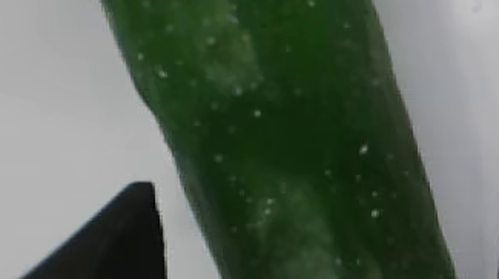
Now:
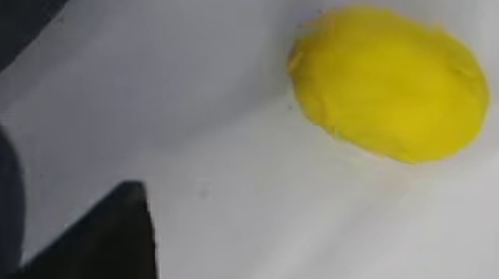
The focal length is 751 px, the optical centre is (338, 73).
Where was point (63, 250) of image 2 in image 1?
on the gripper
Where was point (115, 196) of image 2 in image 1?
on the gripper
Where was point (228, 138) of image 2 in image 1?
out of view
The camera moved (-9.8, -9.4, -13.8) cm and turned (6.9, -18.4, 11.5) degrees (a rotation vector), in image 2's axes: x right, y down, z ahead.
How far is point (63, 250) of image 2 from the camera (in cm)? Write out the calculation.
Same point in image 1: it moves with the camera, so can't triangulate
Depth ≈ 9.6 cm
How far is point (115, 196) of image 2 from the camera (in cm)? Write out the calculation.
Same point in image 1: it moves with the camera, so can't triangulate
Depth ≈ 11.5 cm
